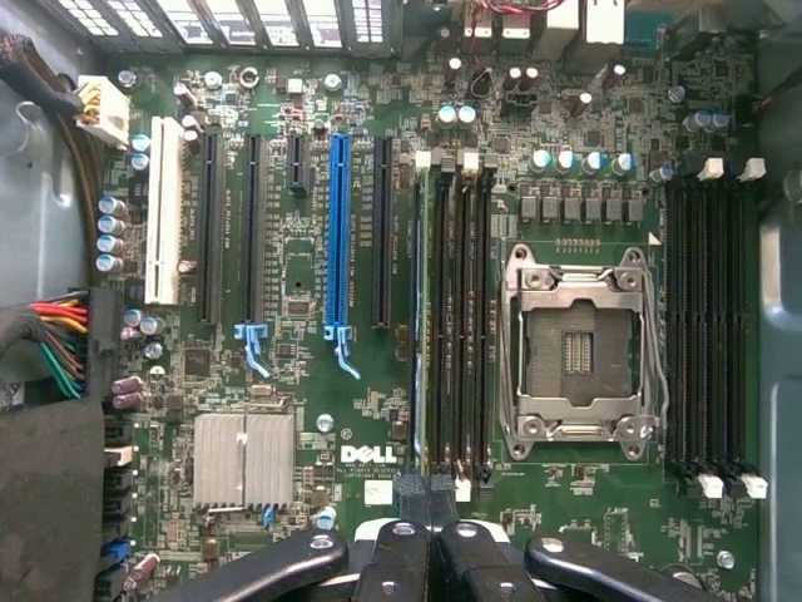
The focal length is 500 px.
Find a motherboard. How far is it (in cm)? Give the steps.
Pixel: (414, 264)
Endpoints: (124, 328), (748, 318)
Apparent span = √((748 - 124)² + (328 - 318)²) = 624 px
Physical span ≈ 30.3 cm
Depth = focal length × physical span / apparent span = 500 × 30.3 / 624 = 24.3 cm
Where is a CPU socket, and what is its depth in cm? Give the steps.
Pixel: (574, 344)
Endpoints: (578, 266), (578, 442)
Apparent span = 442 - 266 = 176 px
Physical span ≈ 8.5 cm
Depth = focal length × physical span / apparent span = 500 × 8.5 / 176 = 24.1 cm
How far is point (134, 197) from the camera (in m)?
0.237
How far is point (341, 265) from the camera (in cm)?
23.5
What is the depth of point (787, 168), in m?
0.232
